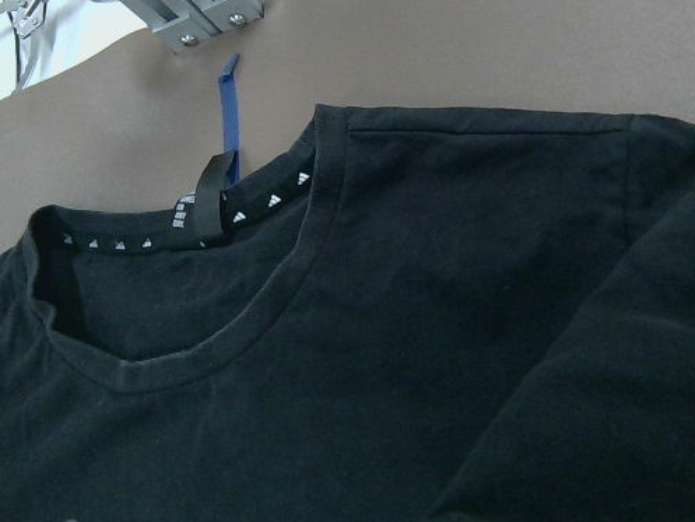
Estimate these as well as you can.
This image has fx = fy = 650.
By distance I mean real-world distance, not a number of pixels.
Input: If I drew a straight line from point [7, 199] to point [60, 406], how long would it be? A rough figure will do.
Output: approximately 6 inches
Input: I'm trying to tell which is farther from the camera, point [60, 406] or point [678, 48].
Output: point [60, 406]
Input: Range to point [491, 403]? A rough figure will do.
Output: approximately 10 inches
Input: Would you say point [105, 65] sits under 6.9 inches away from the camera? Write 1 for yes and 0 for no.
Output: 0
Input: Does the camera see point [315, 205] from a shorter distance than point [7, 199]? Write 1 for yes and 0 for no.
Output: 1
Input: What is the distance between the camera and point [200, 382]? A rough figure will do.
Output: approximately 12 inches
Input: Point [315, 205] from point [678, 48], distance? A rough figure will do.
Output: approximately 7 inches
